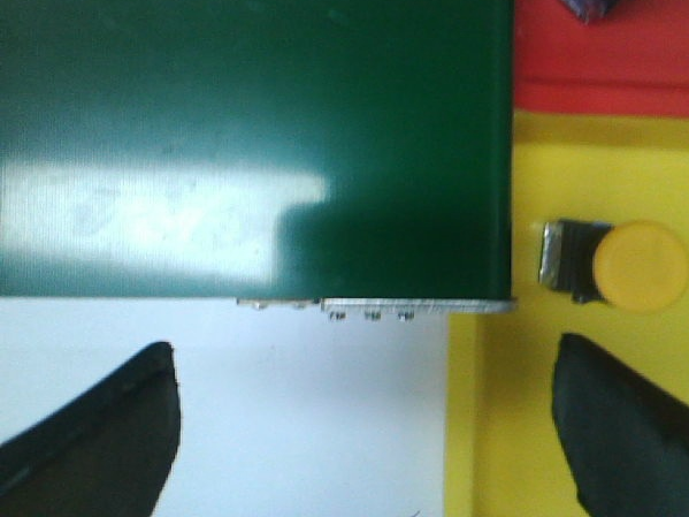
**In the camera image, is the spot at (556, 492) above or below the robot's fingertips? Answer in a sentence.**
The spot at (556, 492) appears below the robot's fingertips in the camera image.

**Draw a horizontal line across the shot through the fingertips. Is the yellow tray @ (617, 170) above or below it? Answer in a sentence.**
In the shot, the yellow tray @ (617, 170) is above the fingertips.

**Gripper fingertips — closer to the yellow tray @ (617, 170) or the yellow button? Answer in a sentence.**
Of the yellow button and the yellow tray @ (617, 170), the fingertips are closer to the yellow button.

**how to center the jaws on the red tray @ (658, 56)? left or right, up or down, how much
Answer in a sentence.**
Pointing the fingers straight at the red tray @ (658, 56) calls for a shift of 15.0 cm right and 4.9 cm up.

